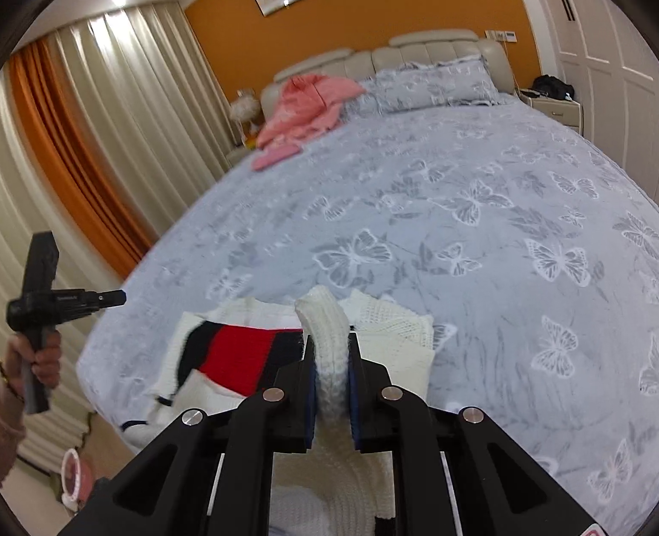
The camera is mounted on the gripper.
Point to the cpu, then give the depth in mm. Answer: No cpu visible
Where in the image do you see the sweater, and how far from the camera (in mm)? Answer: (x=326, y=320), 123 millimetres
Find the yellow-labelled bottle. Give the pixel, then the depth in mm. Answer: Yellow-labelled bottle not found
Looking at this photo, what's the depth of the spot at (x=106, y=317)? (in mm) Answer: 675
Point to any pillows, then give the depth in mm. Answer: (x=433, y=84), 1055 millimetres
